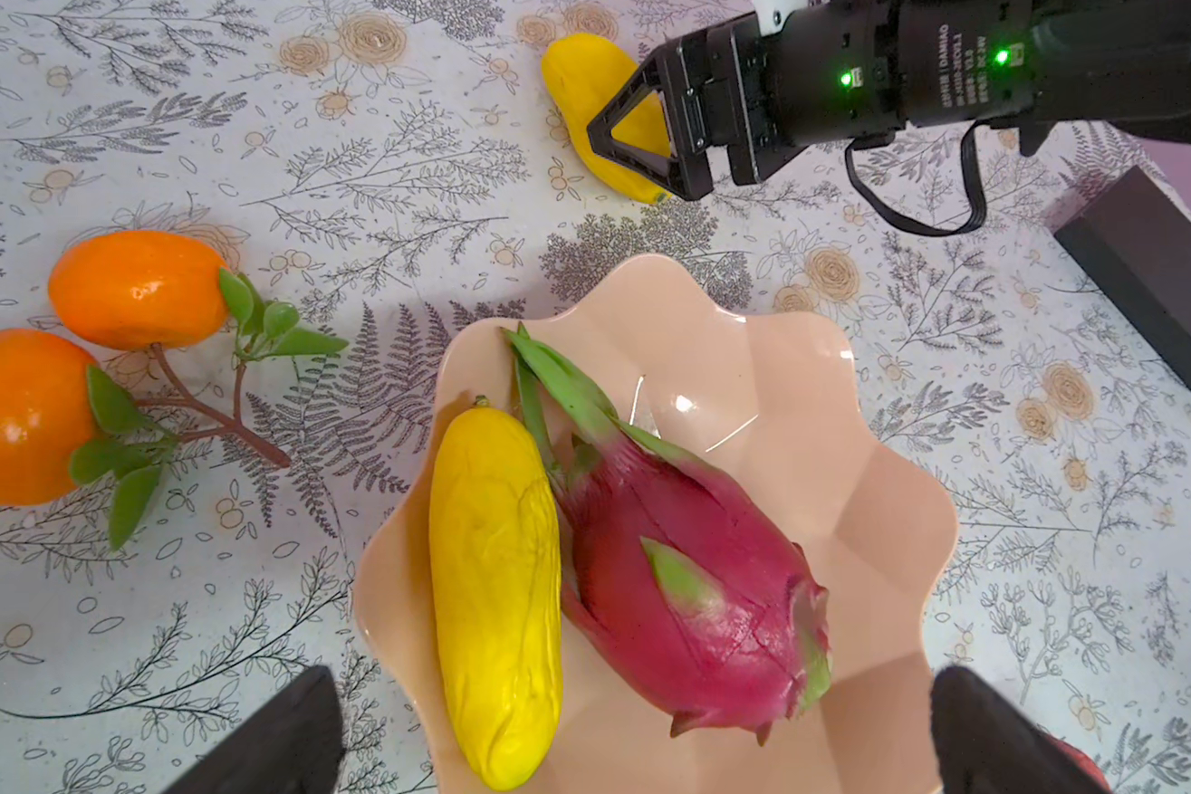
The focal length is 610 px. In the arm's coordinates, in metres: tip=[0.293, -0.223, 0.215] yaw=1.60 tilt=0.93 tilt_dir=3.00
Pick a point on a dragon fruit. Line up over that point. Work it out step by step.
Dragon fruit: pixel (694, 598)
Spot straight below the gripper: (553, 680)
Offset right in the picture ≈ 0.047 m
Offset up in the picture ≈ 0.024 m
Picture right, in the arm's axes = (cos(yaw), sin(yaw)) = (cos(1.60), sin(1.60)) = (-0.029, 1.000)
Picture up, in the arm's axes = (-sin(yaw), cos(yaw)) = (-1.000, -0.029)
Move = offset right × picture right + offset up × picture up = 0.047 × (-0.029, 1.000) + 0.024 × (-1.000, -0.029) = (-0.025, 0.046) m
New position = tip + move = (0.293, -0.223) + (-0.025, 0.046) = (0.268, -0.177) m
Length of the move = √((-0.025)² + 0.046²) = 0.052 m
Lined up before the move (within 0.02 m)? 0.052 ≥ 0.02, so no
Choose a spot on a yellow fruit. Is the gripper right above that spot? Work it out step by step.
Yellow fruit: pixel (494, 511)
Spot straight below the gripper: (553, 680)
Offset right in the picture ≈ -0.025 m
Offset up in the picture ≈ 0.050 m
Picture right, in the arm's axes = (cos(yaw), sin(yaw)) = (cos(1.60), sin(1.60)) = (-0.029, 1.000)
Picture up, in the arm's axes = (-sin(yaw), cos(yaw)) = (-1.000, -0.029)
Move = offset right × picture right + offset up × picture up = -0.025 × (-0.029, 1.000) + 0.050 × (-1.000, -0.029) = (-0.049, -0.026) m
New position = tip + move = (0.293, -0.223) + (-0.049, -0.026) = (0.244, -0.249) m
Length of the move = √((-0.049)² + (-0.026)²) = 0.055 m
Lined up (within 0.02 m)? 0.055 ≥ 0.02, so no
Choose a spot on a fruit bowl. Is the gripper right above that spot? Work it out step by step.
Fruit bowl: pixel (742, 387)
Spot straight below the gripper: (553, 680)
Offset right in the picture ≈ 0.094 m
Offset up in the picture ≈ 0.123 m
Picture right, in the arm's axes = (cos(yaw), sin(yaw)) = (cos(1.60), sin(1.60)) = (-0.029, 1.000)
Picture up, in the arm's axes = (-sin(yaw), cos(yaw)) = (-1.000, -0.029)
Move = offset right × picture right + offset up × picture up = 0.094 × (-0.029, 1.000) + 0.123 × (-1.000, -0.029) = (-0.126, 0.090) m
New position = tip + move = (0.293, -0.223) + (-0.126, 0.090) = (0.167, -0.133) m
Length of the move = √((-0.126)² + 0.090²) = 0.155 m
Lined up (within 0.02 m)? 0.155 ≥ 0.02, so no
